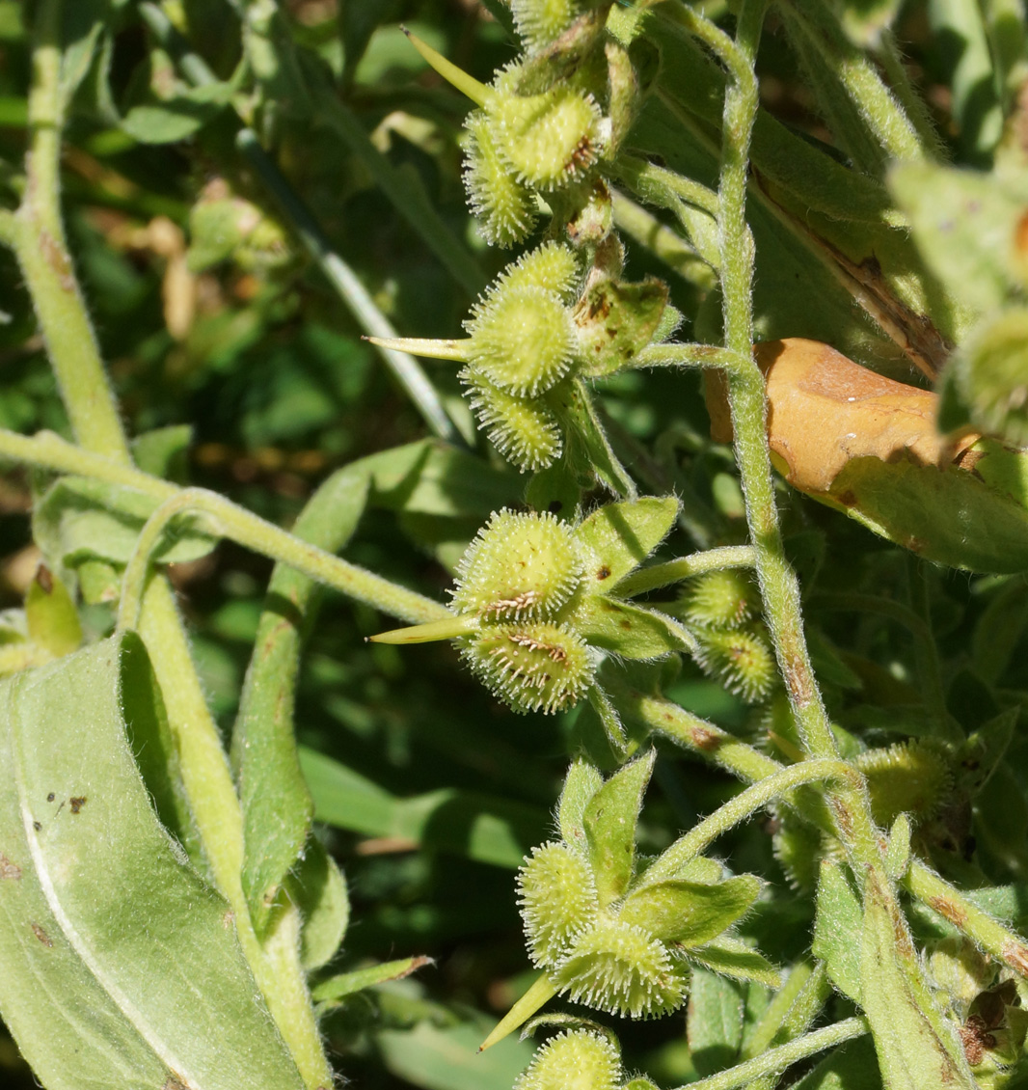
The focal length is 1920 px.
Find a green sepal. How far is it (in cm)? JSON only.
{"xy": [616, 828], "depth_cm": 8.5}
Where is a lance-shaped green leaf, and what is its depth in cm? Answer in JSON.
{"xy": [275, 703], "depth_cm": 10.9}
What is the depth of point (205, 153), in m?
0.131
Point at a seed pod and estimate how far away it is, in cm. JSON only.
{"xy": [623, 972], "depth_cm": 8.4}
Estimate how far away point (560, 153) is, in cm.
8.4
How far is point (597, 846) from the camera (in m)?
0.086
